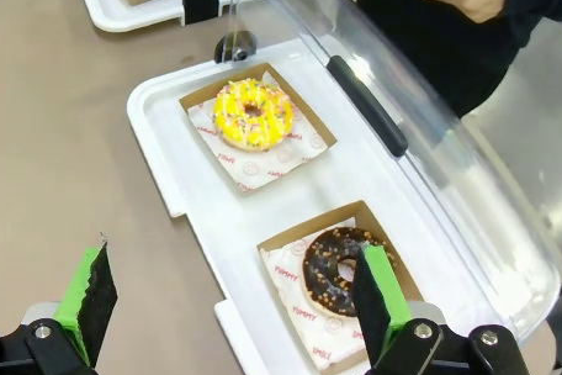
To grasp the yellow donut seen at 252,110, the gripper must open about 92 mm.
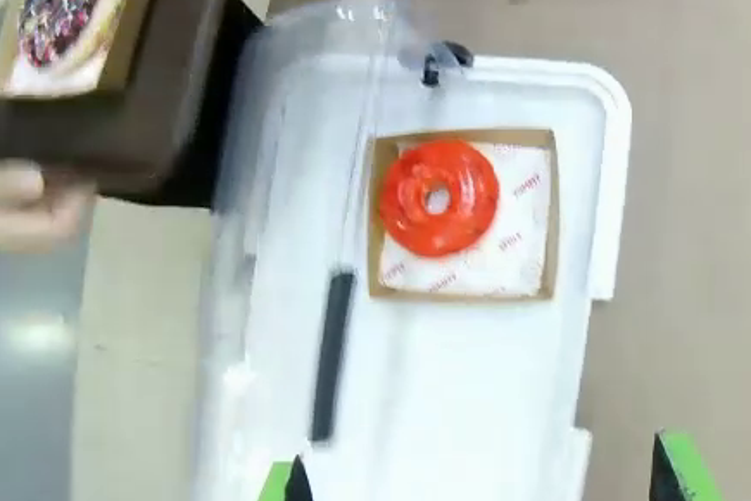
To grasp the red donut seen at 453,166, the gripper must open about 89 mm.
